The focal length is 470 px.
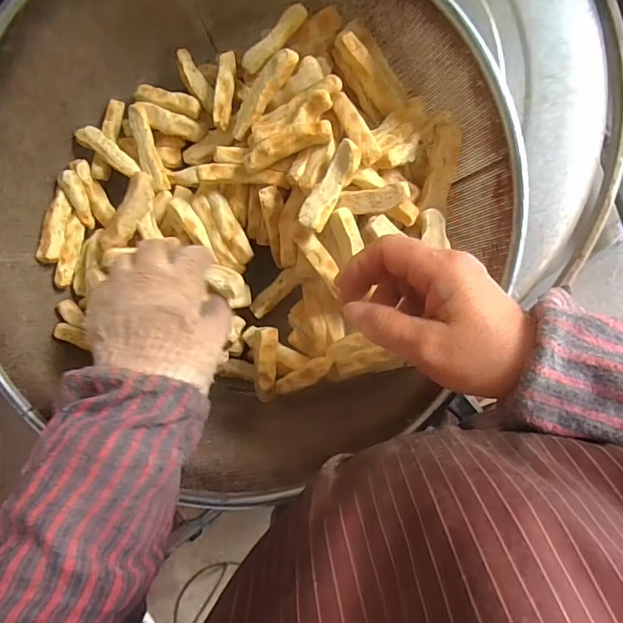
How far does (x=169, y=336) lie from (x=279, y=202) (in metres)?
0.149

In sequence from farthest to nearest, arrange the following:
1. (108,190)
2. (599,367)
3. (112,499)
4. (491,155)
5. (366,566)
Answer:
(108,190) > (491,155) > (112,499) > (599,367) > (366,566)

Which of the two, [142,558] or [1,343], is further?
[1,343]

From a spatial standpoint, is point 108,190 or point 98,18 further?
point 108,190

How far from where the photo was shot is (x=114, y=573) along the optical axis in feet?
0.884

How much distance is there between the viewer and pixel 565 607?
13.6cm

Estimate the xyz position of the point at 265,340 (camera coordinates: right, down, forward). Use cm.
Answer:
(-4.1, 2.6, 41.8)

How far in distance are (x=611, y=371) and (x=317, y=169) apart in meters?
0.247

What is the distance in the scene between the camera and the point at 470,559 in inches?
6.09

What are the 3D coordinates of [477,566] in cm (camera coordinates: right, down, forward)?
(5.3, 8.1, 15.1)

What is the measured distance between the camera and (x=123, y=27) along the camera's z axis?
434mm

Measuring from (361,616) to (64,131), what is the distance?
1.541ft

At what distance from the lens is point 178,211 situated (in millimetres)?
421

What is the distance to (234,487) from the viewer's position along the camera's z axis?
0.368 meters

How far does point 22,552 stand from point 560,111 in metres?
0.526

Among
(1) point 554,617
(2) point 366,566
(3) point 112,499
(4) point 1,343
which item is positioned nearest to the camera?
(1) point 554,617

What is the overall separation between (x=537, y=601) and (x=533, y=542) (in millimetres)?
24

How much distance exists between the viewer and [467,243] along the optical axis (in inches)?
14.99

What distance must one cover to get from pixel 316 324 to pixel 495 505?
10.05 inches

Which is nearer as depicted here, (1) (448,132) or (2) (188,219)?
(1) (448,132)

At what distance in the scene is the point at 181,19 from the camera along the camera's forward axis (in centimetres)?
43.4

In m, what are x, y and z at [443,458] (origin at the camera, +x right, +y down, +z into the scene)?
(0.060, 0.067, 0.215)

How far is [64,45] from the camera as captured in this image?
41.1cm
